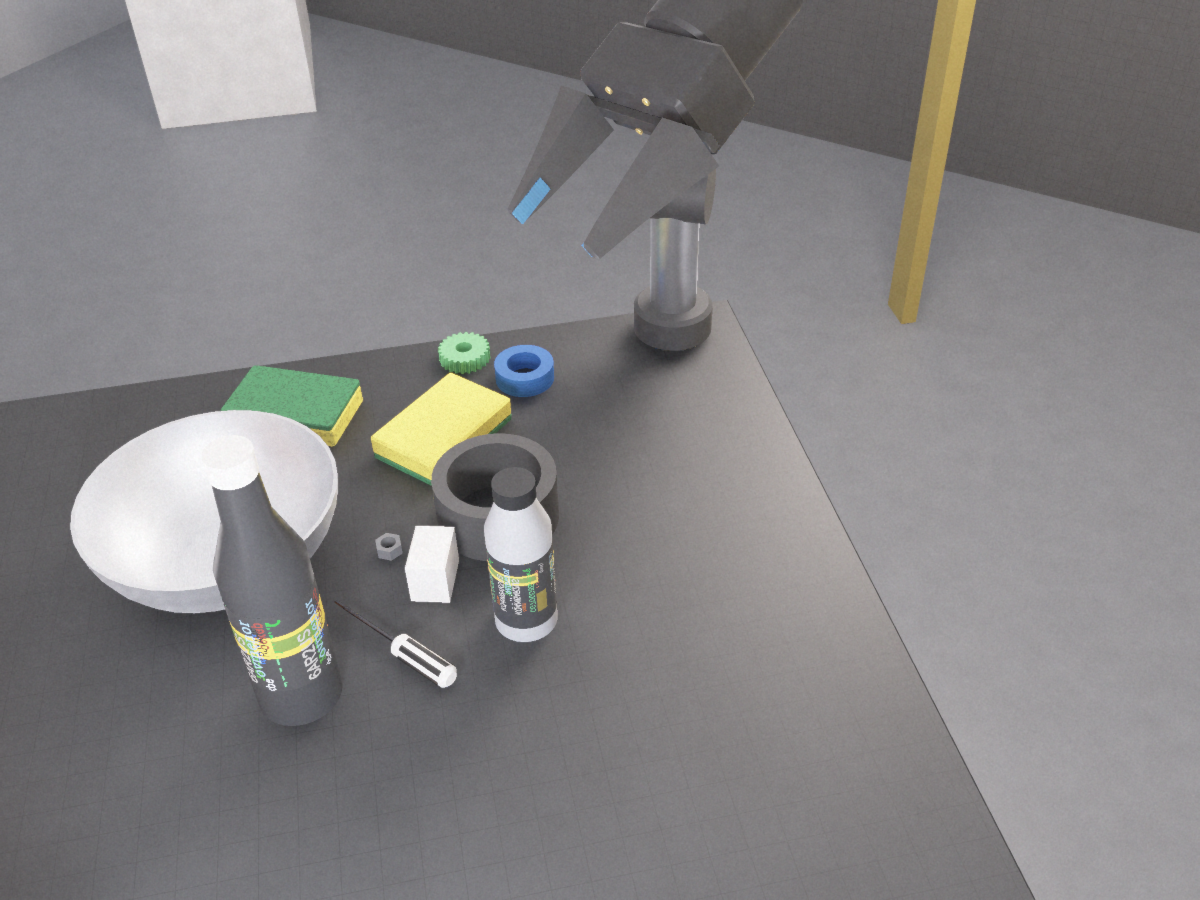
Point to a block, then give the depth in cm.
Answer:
[432,564], 89.9 cm

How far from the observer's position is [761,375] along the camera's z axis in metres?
1.125

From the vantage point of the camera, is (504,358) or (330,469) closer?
(330,469)

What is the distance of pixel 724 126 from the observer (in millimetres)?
675

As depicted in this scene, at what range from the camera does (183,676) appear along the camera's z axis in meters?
0.876

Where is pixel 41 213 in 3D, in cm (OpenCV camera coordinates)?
(-149.5, -63.3, 321.1)

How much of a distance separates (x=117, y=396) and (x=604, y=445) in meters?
0.463

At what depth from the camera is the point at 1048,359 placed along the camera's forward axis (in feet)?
8.668

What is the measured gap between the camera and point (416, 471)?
3.352 ft

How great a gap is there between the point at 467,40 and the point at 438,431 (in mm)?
3163

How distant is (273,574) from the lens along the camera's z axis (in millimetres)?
749

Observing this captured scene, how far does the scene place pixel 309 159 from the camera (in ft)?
11.169

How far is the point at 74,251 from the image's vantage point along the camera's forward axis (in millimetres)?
3065

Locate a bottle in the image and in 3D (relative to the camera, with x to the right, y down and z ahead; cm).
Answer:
(520, 558), at (-5.5, 7.5, 83.3)

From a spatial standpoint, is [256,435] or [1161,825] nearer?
[256,435]

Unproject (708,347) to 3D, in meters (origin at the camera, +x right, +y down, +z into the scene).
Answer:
(0.105, -0.099, 1.160)

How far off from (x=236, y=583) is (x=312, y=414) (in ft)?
1.087

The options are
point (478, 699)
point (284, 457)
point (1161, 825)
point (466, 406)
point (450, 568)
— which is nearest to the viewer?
point (478, 699)

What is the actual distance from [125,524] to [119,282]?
2.205 m
